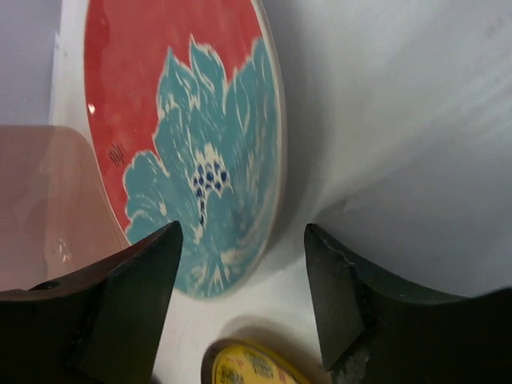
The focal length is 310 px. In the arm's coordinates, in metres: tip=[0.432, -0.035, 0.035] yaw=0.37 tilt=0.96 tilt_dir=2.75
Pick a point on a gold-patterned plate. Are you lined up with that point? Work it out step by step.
Gold-patterned plate: pixel (232, 362)
Spot straight below the gripper: (251, 228)
Error right in the image ≈ -0.032 m
Error up in the image ≈ -0.113 m
Image right, in the arm's axes = (cos(yaw), sin(yaw)) = (cos(0.37), sin(0.37)) = (0.932, 0.362)
Image up, in the arm's axes = (-sin(yaw), cos(yaw)) = (-0.362, 0.932)
Move = error right × image right + error up × image up = -0.032 × (0.932, 0.362) + (-0.113) × (-0.362, 0.932) = (0.011, -0.117) m
Target = tip + move = (0.432, -0.035) + (0.011, -0.117) = (0.443, -0.152) m
Distance to move = √(0.011² + (-0.117)²) = 0.118 m
Lined up (within 0.02 m)? 0.118 ≥ 0.02, so no
